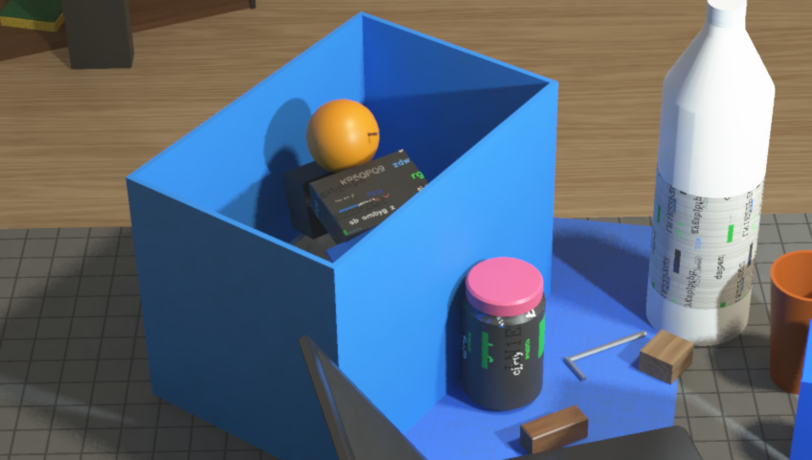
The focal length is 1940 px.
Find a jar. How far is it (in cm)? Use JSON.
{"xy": [503, 333], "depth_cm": 153.0}
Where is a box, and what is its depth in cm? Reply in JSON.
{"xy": [365, 195], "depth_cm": 155.3}
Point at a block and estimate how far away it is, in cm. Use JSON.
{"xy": [553, 430], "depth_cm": 153.5}
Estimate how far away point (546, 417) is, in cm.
154.8
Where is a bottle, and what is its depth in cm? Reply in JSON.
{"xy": [710, 181], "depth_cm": 154.7}
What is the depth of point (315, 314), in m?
1.423
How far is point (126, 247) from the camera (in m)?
1.775
